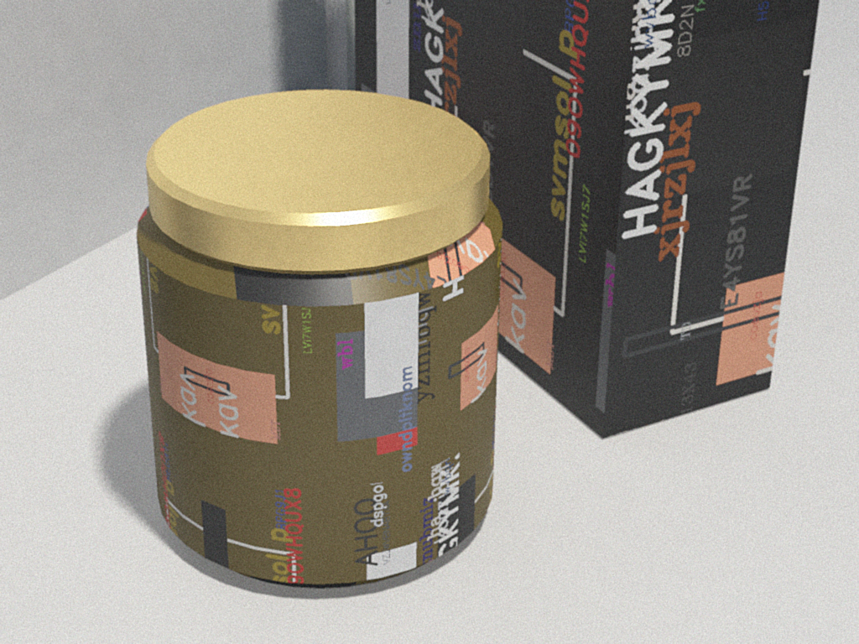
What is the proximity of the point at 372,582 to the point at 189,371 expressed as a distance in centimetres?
7.2

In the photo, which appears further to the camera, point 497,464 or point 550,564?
point 497,464

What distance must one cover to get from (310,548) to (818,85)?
429mm

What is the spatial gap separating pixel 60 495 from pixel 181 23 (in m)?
0.212

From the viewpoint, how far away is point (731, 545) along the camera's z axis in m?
0.420

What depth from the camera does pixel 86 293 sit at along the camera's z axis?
542mm

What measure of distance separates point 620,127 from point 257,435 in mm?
127

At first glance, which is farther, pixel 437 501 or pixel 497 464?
pixel 497 464

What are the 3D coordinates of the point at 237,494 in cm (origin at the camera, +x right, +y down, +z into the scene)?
(-4.6, 4.1, 38.7)

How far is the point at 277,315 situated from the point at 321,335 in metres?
0.011

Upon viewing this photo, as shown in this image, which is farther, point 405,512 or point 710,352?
point 710,352

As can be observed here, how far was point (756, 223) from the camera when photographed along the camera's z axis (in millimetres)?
457

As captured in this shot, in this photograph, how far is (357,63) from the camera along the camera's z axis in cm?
55.3

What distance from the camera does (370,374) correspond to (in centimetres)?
36.9

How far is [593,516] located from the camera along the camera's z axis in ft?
1.414

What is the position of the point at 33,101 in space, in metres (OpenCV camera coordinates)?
(-0.129, -0.072, 0.526)

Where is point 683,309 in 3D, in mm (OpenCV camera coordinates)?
(72, -3, 458)

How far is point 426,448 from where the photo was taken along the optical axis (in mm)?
386

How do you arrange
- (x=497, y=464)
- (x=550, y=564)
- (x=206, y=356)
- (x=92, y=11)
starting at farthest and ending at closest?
(x=92, y=11) → (x=497, y=464) → (x=550, y=564) → (x=206, y=356)

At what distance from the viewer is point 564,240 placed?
0.458m

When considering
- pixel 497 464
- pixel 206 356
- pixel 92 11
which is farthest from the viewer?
pixel 92 11

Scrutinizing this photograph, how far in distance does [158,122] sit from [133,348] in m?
0.110

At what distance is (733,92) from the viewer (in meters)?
0.432
